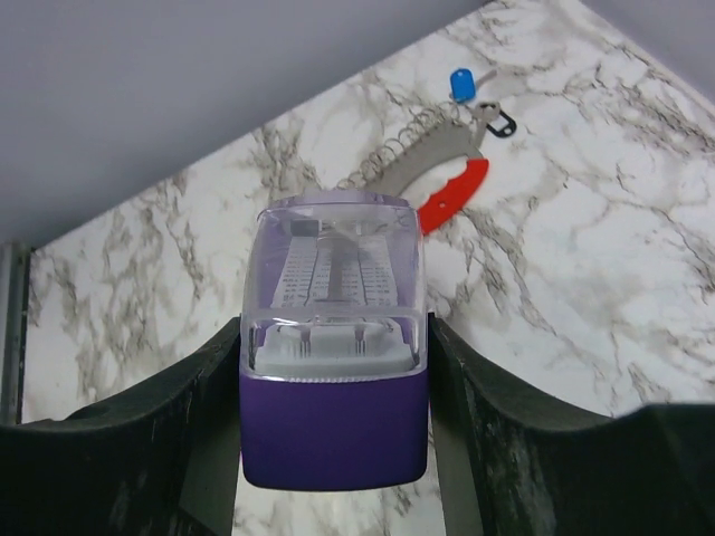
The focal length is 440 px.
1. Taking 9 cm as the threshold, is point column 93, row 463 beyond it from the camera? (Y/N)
N.
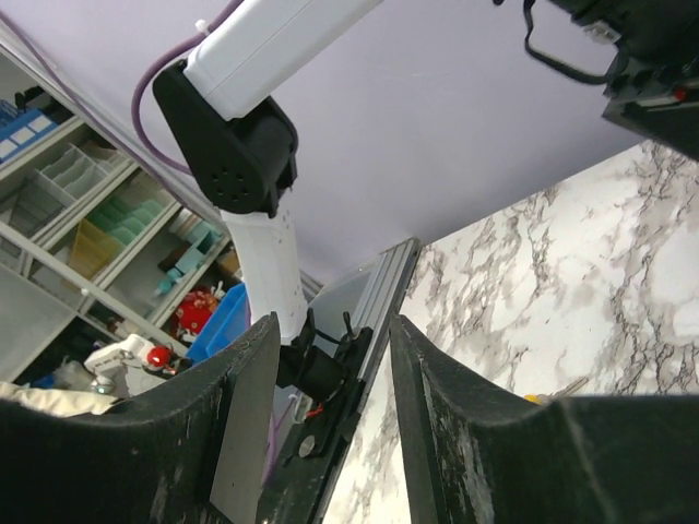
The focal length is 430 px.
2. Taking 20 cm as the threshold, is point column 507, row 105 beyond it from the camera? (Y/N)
Y.
